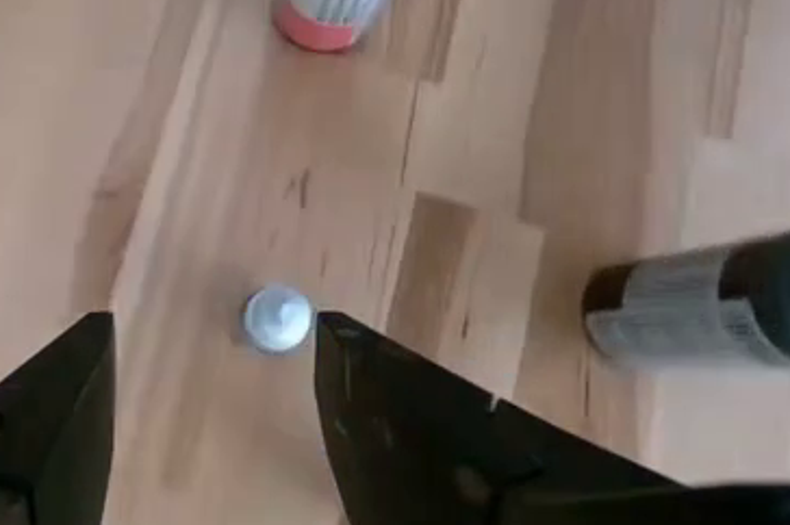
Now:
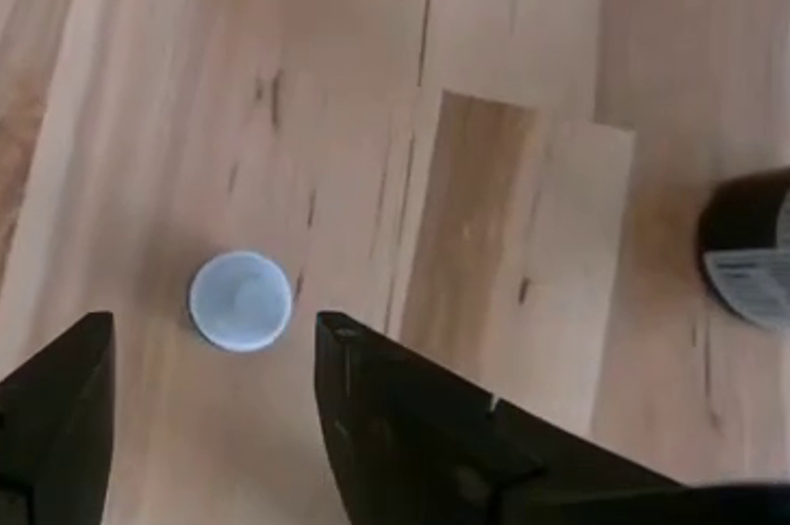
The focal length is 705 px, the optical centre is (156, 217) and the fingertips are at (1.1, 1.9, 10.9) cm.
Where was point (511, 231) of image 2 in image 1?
[457, 291]
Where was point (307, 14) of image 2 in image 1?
[328, 133]
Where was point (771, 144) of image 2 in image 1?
[633, 244]
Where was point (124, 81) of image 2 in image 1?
[202, 170]
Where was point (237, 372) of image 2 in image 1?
[269, 375]
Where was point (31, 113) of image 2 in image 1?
[137, 187]
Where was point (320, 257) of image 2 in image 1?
[328, 298]
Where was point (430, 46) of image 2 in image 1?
[409, 161]
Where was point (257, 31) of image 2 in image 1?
[294, 142]
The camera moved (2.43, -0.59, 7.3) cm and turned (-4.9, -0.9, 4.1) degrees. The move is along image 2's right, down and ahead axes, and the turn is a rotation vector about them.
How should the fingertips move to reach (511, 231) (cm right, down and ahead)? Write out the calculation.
Match in image 1: (457, 291)
Lens distortion: small
With the camera's turn undone = (457, 291) rotated by (4.9, 0.9, -4.1) degrees = (471, 209)
Shift in x = 471 - 511 = -40 px
Pixels from centre = 471 - 156 = 315 px
Depth = (focal length * move right - pixels from centre * move ahead) / shift = (705 * 2.43 - 315 * 7.3) / (-40) = (1713.15 - 2299.5) / (-40) = -586.35 / (-40) = 14.7 cm
Right of the camera = (x - centre x) * depth / focal length = (511 - 156) * 14.7 / 705 = 7.4 cm
Down from the camera = (y - centre y) * depth / focal length = (231 - 217) * 14.7 / 705 = 0.3 cm
From the fingertips = (right, down, depth) - fingertips = (7.4, 0.3, 14.7) - (1.1, 1.9, 10.9) = (6.3, -1.6, 3.8) cm
Would the fingertips close on that exact spot? no
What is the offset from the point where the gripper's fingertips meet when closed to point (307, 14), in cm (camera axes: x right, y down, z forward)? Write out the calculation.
Match in image 1: (328, 133)
Lens distortion: small
With the camera's turn undone = (328, 133) rotated by (4.9, 0.9, -4.1) degrees = (334, 58)
Shift in y = 58 - 14 = 44 px
Pixels from centre = 58 - 217 = -159 px
Depth = (focal length * move down - pixels from centre * move ahead) / shift = (705 * (-0.59) - (-159) * 7.3) / 44 = (-415.95 - (-1160.7)) / 44 = 744.75 / 44 = 16.9 cm
Right of the camera = (x - centre x) * depth / focal length = (307 - 156) * 16.9 / 705 = 3.6 cm
Down from the camera = (y - centre y) * depth / focal length = (14 - 217) * 16.9 / 705 = -4.9 cm
From the fingertips = (right, down, depth) - fingertips = (3.6, -4.9, 16.9) - (1.1, 1.9, 10.9) = (2.5, -6.8, 6.0) cm
Would the fingertips close on that exact spot? no
